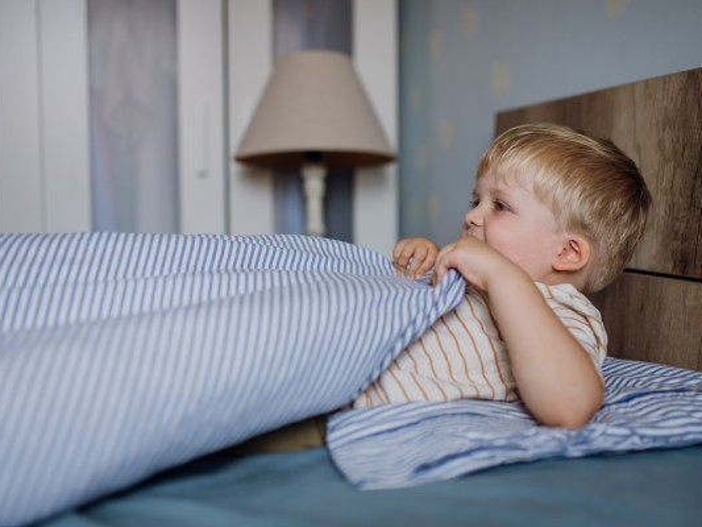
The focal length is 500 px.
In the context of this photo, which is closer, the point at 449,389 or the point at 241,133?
the point at 449,389

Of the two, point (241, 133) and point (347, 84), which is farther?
point (241, 133)

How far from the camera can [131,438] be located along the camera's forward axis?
0.36 m

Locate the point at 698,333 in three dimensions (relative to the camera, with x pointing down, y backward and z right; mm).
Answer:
(109, -775, 540)

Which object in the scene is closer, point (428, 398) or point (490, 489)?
point (490, 489)

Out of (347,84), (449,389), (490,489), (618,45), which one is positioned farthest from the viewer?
(347,84)

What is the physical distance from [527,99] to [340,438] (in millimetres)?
1134

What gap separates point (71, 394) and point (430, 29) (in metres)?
1.79

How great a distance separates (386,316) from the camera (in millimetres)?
486

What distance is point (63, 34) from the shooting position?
1.75 m

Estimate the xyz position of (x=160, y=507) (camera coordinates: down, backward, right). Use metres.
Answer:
(0.18, -0.37, -0.14)

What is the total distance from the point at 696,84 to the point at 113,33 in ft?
5.91

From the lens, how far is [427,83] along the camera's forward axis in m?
1.84

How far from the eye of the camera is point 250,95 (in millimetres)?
1844

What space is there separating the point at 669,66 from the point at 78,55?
178 centimetres

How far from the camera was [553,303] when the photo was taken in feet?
2.05

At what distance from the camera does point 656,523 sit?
35cm

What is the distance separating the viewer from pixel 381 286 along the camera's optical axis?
51 centimetres

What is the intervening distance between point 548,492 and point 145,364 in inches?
12.9

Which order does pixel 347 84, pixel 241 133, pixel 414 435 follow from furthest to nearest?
pixel 241 133
pixel 347 84
pixel 414 435

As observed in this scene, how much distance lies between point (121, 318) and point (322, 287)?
0.17 metres

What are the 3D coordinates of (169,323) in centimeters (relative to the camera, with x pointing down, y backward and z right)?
(5, -40, -14)

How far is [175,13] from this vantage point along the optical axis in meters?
1.82
